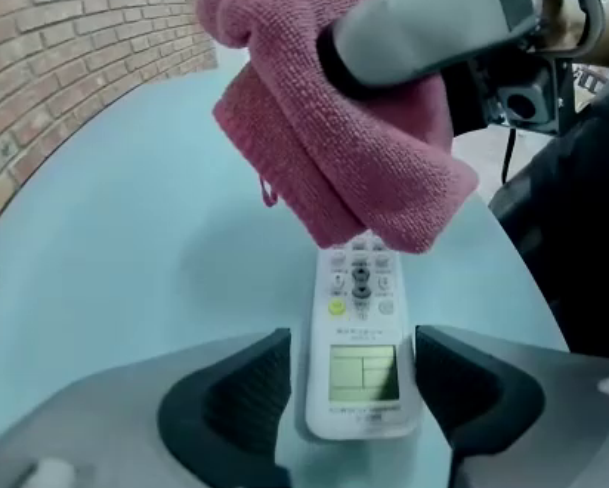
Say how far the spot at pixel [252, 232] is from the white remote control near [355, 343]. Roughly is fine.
Roughly 11 cm.
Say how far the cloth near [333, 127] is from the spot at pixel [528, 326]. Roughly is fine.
Roughly 16 cm.
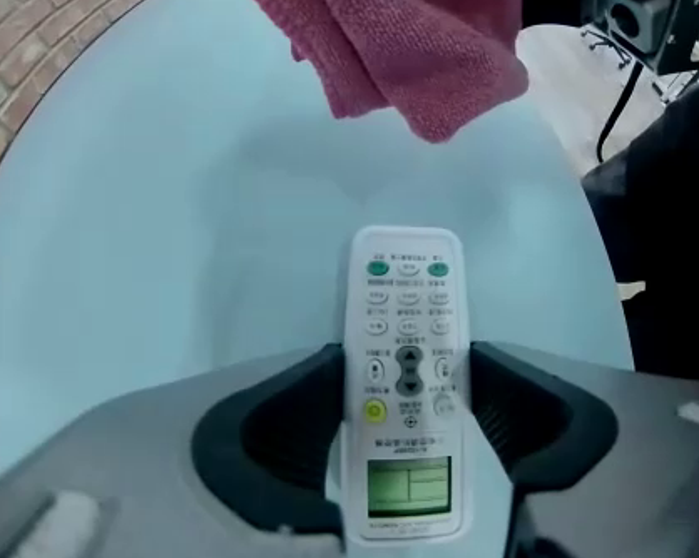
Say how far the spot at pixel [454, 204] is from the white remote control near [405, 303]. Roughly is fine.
Roughly 6 cm.
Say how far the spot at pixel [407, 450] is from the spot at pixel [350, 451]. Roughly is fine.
Roughly 2 cm.
